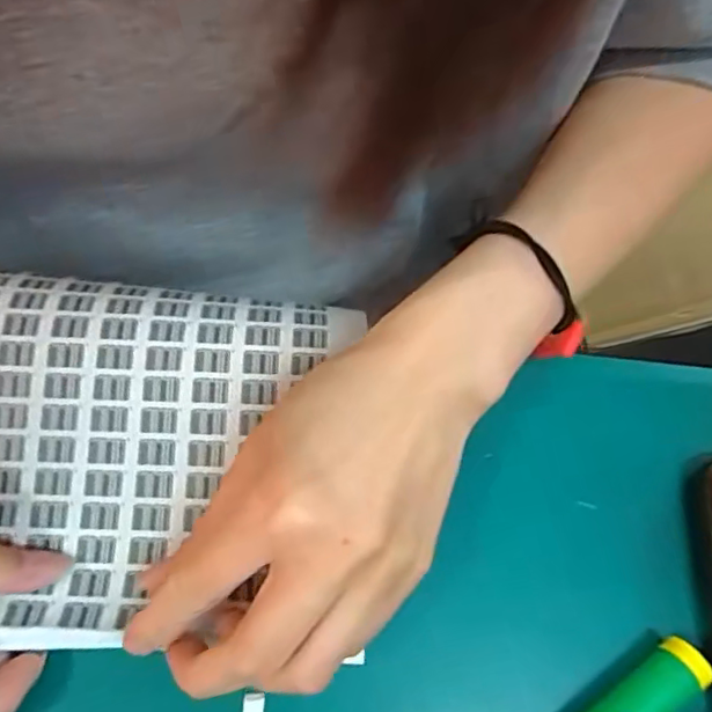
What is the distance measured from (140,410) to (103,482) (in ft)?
0.105

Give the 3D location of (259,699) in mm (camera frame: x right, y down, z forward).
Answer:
(-36, 128, 234)

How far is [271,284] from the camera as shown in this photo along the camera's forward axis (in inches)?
14.24

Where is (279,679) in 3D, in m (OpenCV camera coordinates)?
(-0.023, 0.099, 0.193)

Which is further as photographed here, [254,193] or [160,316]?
[254,193]

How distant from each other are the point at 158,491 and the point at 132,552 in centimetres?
2.5

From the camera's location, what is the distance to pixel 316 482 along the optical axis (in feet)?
0.627

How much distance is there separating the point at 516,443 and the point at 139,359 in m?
0.167

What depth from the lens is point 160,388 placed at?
0.885 ft

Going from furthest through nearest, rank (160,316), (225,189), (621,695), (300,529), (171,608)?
1. (225,189)
2. (160,316)
3. (621,695)
4. (171,608)
5. (300,529)

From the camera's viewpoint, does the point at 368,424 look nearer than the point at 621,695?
Yes

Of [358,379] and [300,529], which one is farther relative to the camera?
[358,379]

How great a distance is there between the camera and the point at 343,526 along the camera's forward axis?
0.188m

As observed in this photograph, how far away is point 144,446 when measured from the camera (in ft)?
0.863

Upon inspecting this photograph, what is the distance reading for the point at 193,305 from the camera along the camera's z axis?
0.956 feet

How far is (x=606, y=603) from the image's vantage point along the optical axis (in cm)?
26.1

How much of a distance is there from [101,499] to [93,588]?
0.034 m

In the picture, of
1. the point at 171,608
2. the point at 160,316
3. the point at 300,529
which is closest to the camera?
the point at 300,529

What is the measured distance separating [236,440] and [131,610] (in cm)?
7.6

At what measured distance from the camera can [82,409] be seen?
0.267 meters

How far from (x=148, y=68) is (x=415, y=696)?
0.243 metres

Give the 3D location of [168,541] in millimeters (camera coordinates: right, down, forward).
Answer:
(-74, 73, 252)

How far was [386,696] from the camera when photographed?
0.812ft
